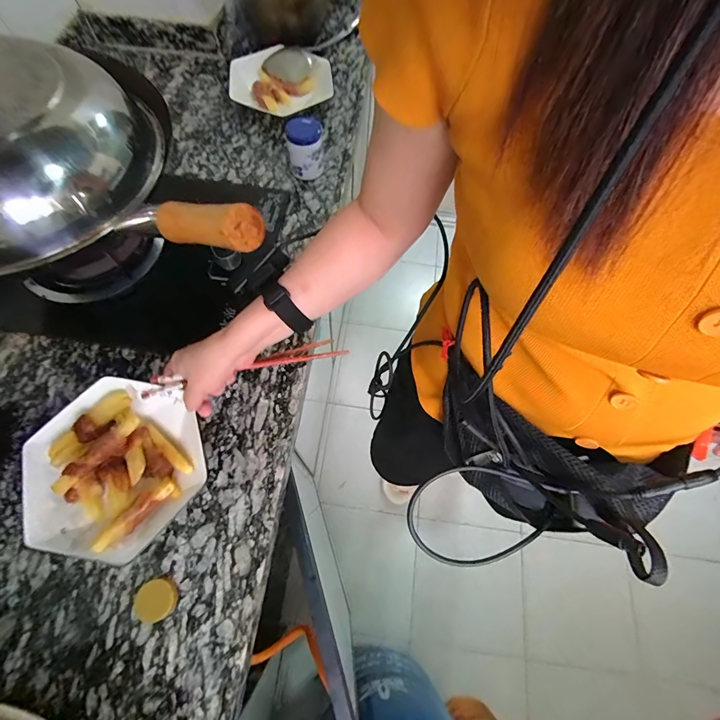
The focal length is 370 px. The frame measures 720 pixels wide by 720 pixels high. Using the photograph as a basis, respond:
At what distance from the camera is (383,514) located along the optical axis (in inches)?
47.22

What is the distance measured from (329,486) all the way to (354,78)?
109.0 cm

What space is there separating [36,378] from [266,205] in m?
0.41

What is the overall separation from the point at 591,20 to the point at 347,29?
0.92 metres

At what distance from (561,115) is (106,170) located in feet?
1.53

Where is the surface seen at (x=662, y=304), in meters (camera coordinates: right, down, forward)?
(0.147, -0.027, 0.180)

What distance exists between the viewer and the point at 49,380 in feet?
1.61

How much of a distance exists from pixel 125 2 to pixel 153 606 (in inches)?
40.16

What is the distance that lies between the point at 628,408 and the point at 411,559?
108.1cm

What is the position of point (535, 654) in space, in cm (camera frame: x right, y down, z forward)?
(52.0, 87.5, 109.9)

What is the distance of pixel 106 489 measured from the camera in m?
0.42

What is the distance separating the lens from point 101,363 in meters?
0.51

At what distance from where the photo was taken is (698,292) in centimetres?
17.0

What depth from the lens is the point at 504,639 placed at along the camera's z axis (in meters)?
1.11

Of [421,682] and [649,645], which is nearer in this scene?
[421,682]

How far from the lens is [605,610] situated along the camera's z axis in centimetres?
115.6

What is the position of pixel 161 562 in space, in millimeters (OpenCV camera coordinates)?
(-222, 226, 414)

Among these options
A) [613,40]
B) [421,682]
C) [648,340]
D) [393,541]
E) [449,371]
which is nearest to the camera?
[613,40]

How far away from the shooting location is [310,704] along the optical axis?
37.00 inches

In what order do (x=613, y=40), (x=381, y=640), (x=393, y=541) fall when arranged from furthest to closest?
(x=393, y=541) > (x=381, y=640) > (x=613, y=40)

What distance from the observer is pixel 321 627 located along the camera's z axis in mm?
435

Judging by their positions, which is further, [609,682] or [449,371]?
[609,682]

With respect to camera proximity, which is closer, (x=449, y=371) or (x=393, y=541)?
(x=449, y=371)
